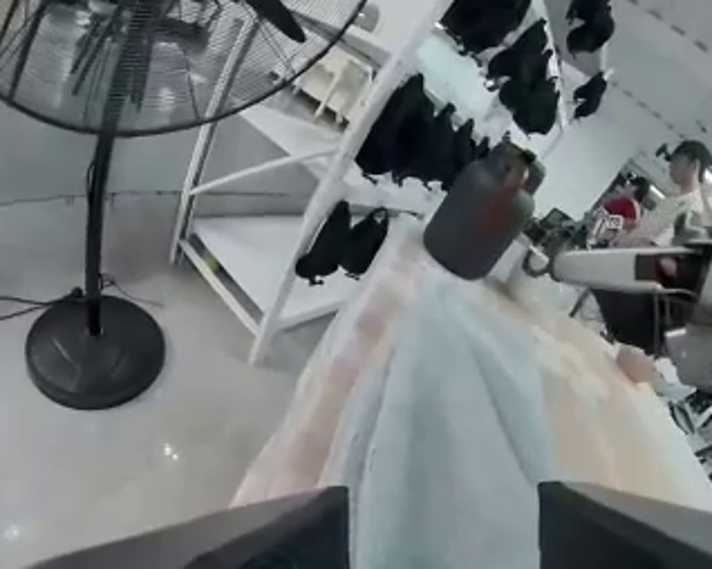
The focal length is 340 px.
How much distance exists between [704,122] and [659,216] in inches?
115.51

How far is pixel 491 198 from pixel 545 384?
10.44 inches

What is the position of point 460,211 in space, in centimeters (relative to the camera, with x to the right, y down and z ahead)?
(15.2, -11.2, 48.8)

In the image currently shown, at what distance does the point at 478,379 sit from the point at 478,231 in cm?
25.3

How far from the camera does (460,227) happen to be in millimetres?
492

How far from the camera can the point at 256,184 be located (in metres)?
1.47

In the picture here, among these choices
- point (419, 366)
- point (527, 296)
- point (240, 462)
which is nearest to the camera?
point (419, 366)

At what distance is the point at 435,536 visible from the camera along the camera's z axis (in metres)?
0.16

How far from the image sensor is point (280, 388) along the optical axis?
1.12 metres

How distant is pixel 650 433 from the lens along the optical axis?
0.40 meters

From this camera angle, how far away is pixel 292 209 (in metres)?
1.72

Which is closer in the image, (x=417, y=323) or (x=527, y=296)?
(x=417, y=323)

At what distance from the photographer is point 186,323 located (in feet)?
3.84

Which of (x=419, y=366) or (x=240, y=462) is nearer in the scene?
(x=419, y=366)

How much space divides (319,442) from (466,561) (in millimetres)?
113

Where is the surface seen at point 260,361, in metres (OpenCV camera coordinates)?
(-0.334, 0.260, 1.172)

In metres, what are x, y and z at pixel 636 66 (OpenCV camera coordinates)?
(2.898, -2.581, 2.604)

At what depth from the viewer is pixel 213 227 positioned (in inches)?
54.07

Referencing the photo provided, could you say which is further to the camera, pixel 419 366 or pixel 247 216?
pixel 247 216

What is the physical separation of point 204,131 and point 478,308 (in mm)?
1105

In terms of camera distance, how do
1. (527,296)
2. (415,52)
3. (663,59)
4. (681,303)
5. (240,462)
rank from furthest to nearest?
(663,59) → (240,462) → (415,52) → (527,296) → (681,303)

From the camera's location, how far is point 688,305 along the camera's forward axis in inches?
6.55
